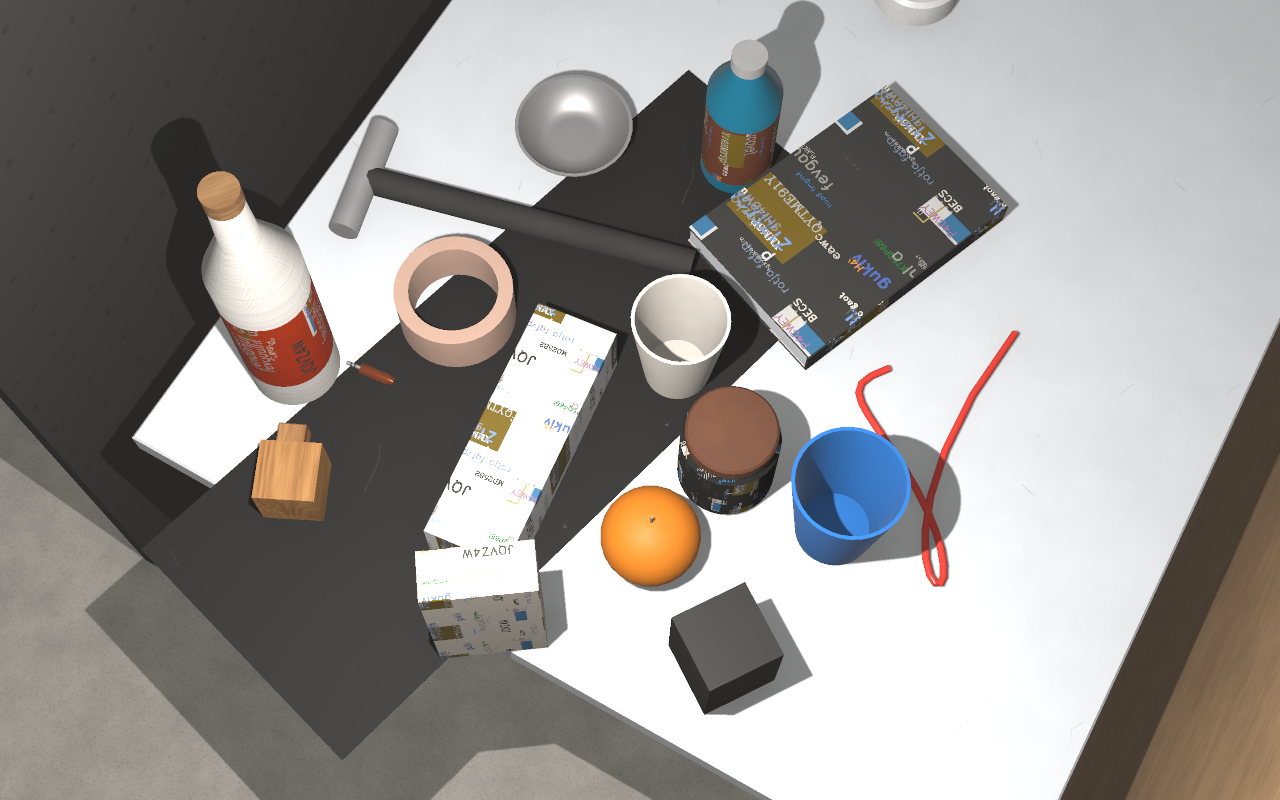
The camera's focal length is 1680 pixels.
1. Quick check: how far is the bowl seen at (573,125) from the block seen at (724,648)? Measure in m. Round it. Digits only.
0.5
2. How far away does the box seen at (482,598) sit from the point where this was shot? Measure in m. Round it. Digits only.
1.2
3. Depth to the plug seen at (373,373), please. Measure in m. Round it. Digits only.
1.4
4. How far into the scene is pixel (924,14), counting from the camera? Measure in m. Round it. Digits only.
1.6
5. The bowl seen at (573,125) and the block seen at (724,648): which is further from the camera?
bowl
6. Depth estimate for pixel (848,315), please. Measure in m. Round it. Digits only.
1.4
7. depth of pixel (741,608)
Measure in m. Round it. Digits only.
1.3
